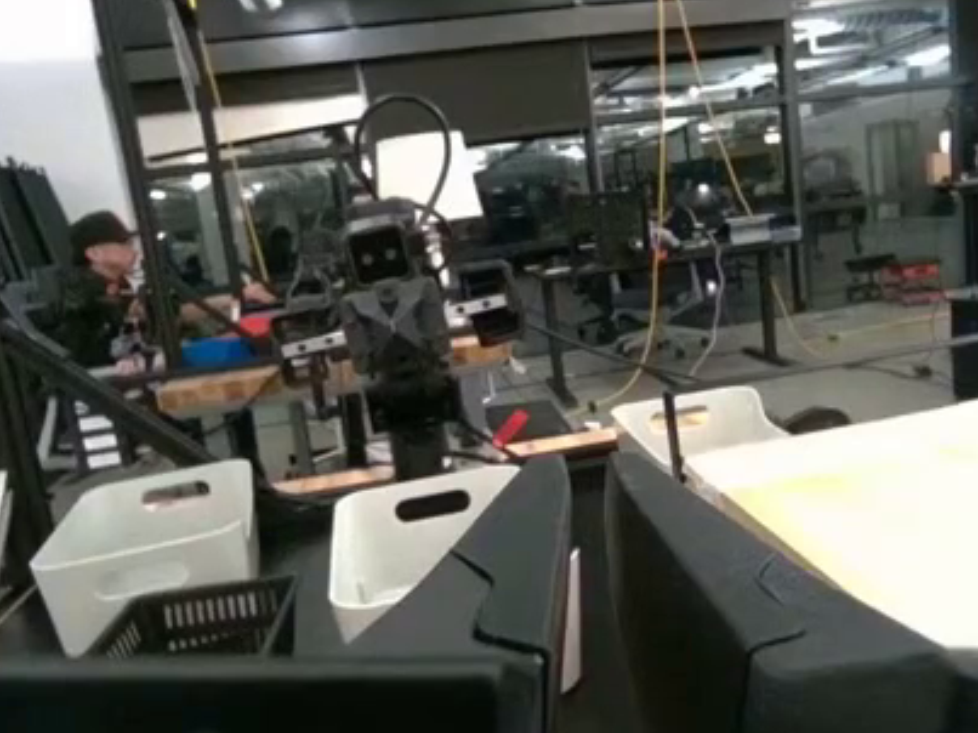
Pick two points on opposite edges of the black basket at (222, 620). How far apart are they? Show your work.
Physical size ≈ 10.7 cm
Edges: (117, 619), (289, 616)
Size in the image = √((289 − 117)² + (619 − 616)²) = 172 px
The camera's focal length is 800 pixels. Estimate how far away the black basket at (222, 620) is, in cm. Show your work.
Distance from the camera = focal length × physical size / size in the image = 800 × 10.7 / 172 = 49.8 cm
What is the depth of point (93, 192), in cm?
292.4
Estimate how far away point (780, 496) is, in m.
0.307
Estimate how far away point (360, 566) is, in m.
0.579
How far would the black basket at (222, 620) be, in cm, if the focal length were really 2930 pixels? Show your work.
Distance from the camera = focal length × physical size / size in the image = 2930 × 10.7 / 172 = 182.3 cm
